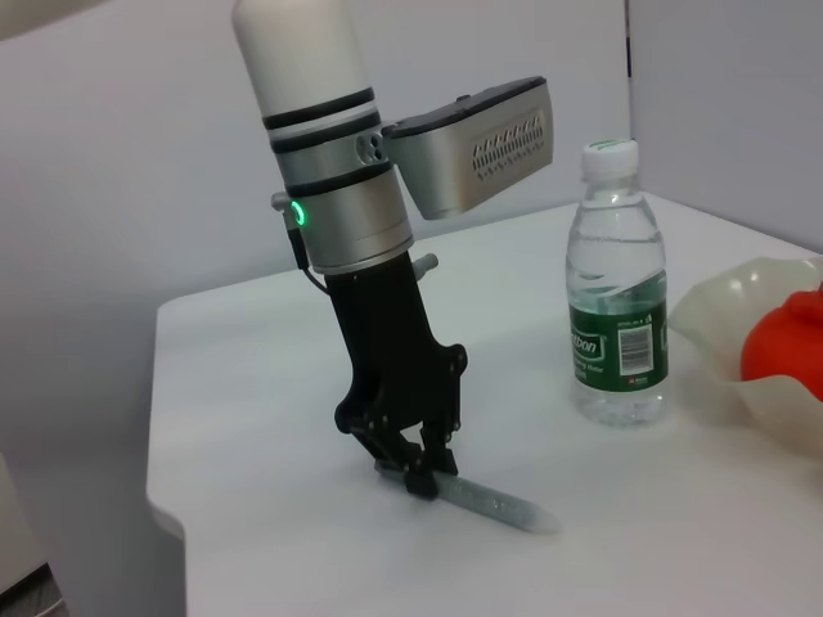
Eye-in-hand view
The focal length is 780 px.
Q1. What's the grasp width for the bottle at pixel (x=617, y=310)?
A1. 59 mm

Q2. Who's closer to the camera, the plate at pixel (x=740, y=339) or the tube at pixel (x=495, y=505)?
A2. the tube

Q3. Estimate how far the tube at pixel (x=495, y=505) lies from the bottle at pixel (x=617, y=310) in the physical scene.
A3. 136 mm

